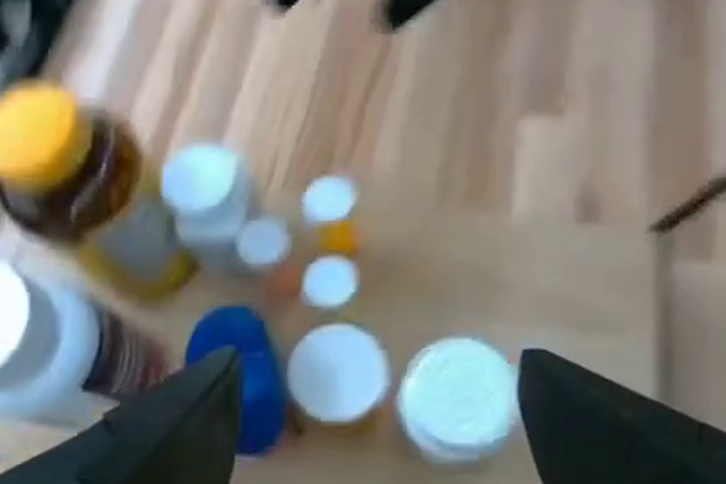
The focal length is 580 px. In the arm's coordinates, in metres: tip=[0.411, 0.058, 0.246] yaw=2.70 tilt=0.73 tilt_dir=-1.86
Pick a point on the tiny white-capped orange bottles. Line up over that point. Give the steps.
Tiny white-capped orange bottles: pixel (330, 199)
Where the gripper would land: (412, 456)
Error right in the picture ≈ -0.039 m
Error up in the picture ≈ 0.135 m
Picture right, in the arm's axes = (cos(yaw), sin(yaw)) = (cos(2.70), sin(2.70)) = (-0.904, 0.427)
Picture up, in the arm's axes = (-sin(yaw), cos(yaw)) = (-0.427, -0.904)
Move = error right * picture right + error up * picture up = -0.039 * (-0.904, 0.427) + 0.135 * (-0.427, -0.904) = (-0.022, -0.139) m
Goal = tip + move = (0.411, 0.058) + (-0.022, -0.139) = (0.389, -0.081) m
Length of the move = sqrt((-0.022)^2 + (-0.139)^2) = 0.141 m
Lined up to begin with (within 0.02 m)? 0.141 >= 0.02, so no
